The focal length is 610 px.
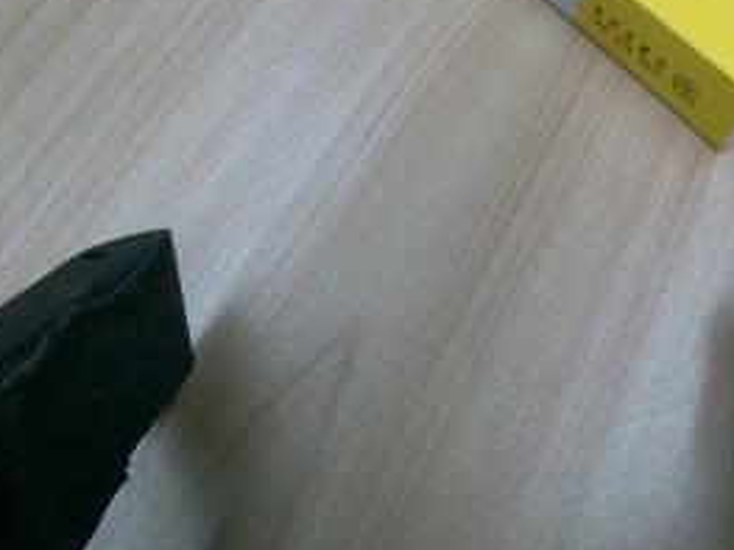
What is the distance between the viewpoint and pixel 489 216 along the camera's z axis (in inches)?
4.12

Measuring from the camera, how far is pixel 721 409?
88 mm

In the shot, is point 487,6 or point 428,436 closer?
point 428,436

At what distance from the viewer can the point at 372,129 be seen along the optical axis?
0.373 ft

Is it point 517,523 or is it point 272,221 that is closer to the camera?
point 517,523

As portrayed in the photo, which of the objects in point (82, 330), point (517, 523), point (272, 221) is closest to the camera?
point (82, 330)

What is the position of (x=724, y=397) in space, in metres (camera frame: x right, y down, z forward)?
(0.056, 0.019, 0.089)

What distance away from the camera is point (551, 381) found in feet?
0.304

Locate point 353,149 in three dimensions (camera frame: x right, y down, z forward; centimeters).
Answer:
(-0.2, -2.3, 11.2)

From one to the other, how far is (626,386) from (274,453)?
55 mm

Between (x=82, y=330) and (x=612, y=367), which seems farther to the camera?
(x=612, y=367)

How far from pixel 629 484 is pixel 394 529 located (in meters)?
0.035

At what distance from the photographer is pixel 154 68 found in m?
0.124

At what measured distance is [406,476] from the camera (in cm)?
9.0

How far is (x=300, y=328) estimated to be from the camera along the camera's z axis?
0.100 meters

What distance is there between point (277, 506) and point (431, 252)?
1.82 inches

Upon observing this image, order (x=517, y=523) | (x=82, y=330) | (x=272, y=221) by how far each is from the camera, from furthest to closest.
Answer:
(x=272, y=221) > (x=517, y=523) > (x=82, y=330)

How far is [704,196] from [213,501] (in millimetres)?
96

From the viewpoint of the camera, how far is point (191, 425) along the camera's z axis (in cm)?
9.6

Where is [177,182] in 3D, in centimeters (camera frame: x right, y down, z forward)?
(-3.3, -1.7, 11.3)

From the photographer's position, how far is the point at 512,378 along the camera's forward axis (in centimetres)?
9.4

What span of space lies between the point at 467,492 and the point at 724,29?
0.290 ft

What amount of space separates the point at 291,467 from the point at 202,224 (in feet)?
0.146
